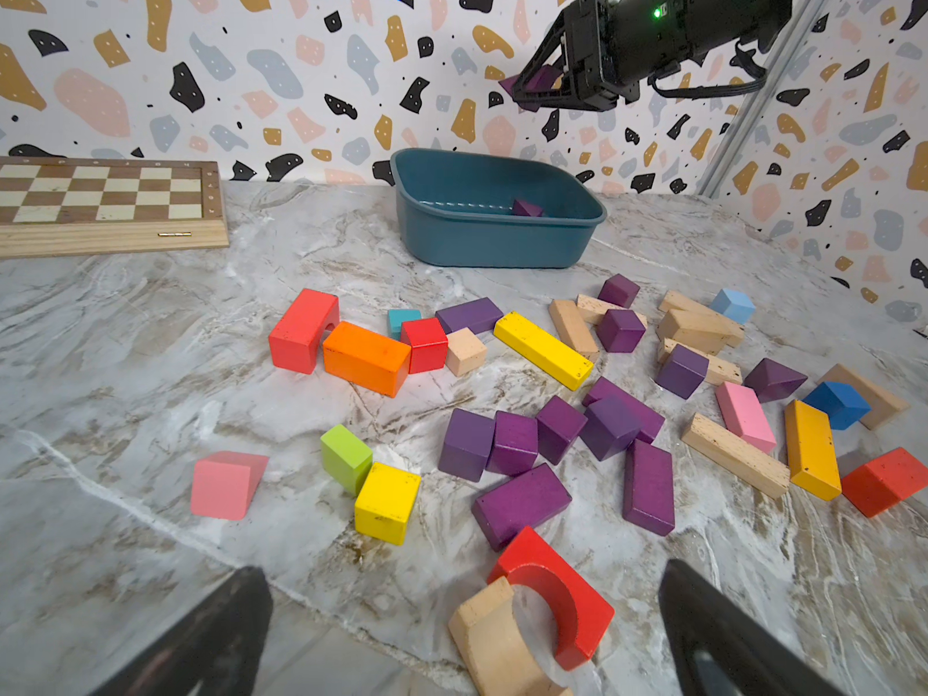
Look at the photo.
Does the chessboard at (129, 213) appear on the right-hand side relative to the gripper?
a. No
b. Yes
a.
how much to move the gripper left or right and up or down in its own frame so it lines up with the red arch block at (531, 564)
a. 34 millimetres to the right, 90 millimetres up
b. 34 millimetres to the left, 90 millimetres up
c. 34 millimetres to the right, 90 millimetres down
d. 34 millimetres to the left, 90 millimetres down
c.
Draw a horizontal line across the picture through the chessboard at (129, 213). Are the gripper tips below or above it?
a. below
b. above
a.
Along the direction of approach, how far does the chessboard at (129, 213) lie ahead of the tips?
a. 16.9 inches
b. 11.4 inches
b.
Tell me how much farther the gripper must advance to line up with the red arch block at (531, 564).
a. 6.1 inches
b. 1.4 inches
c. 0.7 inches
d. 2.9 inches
d.
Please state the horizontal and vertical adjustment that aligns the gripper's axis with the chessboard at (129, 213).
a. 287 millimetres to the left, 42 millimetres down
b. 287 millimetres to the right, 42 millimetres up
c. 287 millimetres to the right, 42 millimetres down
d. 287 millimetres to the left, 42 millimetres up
d.
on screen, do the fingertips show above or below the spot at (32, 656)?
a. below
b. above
b.
